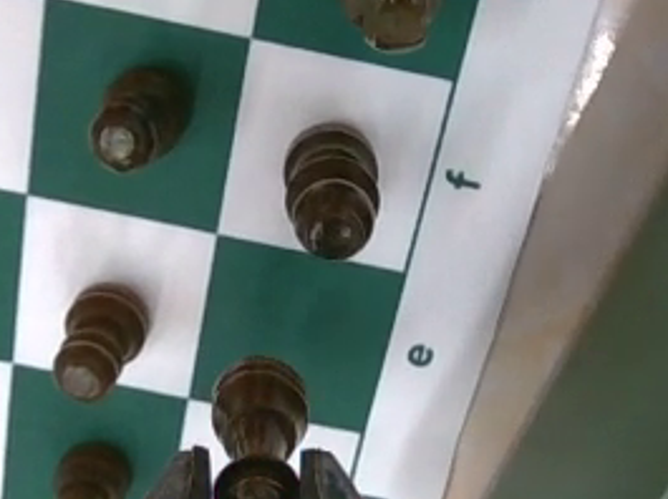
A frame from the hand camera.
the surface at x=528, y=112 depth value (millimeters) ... 182
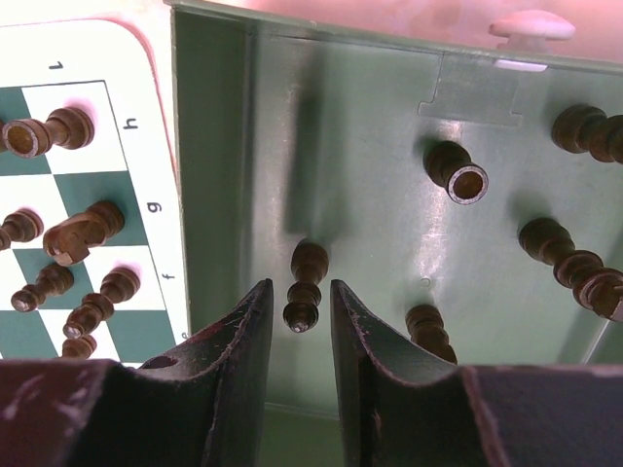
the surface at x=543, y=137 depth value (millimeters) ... 147
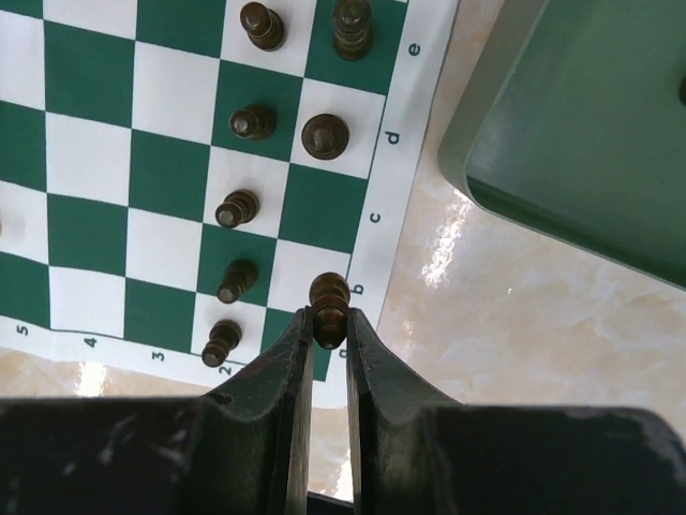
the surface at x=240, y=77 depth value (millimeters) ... 182
